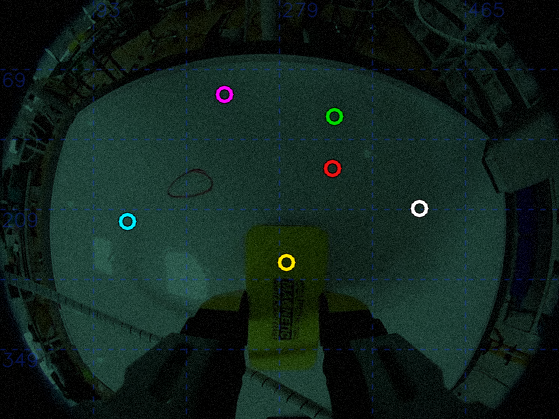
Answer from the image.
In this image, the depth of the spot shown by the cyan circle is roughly 0.132 m.
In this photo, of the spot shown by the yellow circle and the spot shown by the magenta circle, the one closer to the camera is the spot shown by the yellow circle.
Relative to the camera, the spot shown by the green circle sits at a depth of 0.144 m.
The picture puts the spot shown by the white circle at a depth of 0.141 m.
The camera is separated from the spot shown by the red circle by 0.141 m.
